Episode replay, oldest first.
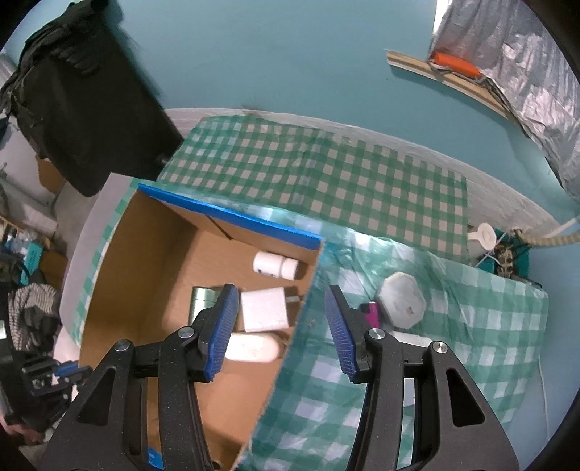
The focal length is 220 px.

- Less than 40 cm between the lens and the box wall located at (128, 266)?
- Yes.
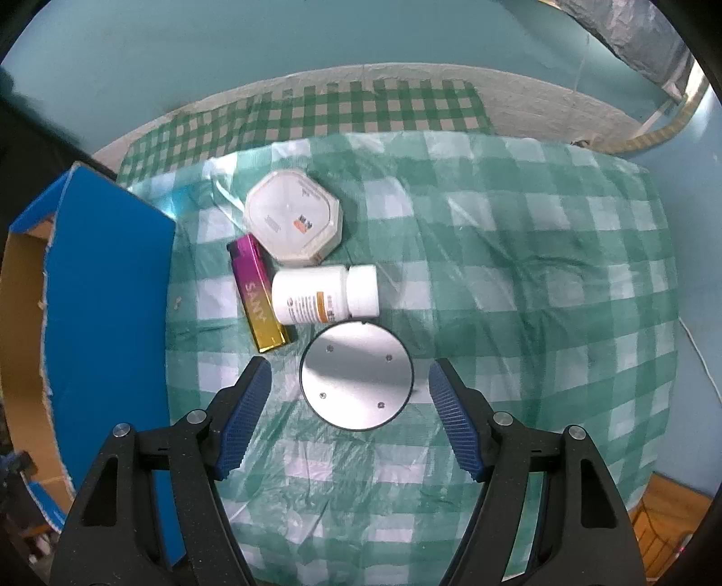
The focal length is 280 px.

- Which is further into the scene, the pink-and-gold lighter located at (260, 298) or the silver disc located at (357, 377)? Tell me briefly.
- The pink-and-gold lighter is further away.
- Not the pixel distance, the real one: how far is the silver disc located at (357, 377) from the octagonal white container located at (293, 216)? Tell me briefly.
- Around 10.1 cm, point to point.
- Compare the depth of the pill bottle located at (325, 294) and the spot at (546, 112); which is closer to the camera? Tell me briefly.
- Pretty sure it's the pill bottle located at (325, 294).
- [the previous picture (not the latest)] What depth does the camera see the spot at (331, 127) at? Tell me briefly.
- Close to 73.2 cm.
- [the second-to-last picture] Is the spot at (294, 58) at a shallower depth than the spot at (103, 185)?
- Yes.
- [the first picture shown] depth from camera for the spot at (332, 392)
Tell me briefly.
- Somewhere near 21.9 cm.
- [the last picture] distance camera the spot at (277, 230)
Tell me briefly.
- The depth is 16.5 cm.
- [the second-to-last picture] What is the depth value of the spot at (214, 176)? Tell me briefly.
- 79.3 cm from the camera.
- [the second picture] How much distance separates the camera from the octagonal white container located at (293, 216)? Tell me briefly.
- Somewhere near 16.5 cm.
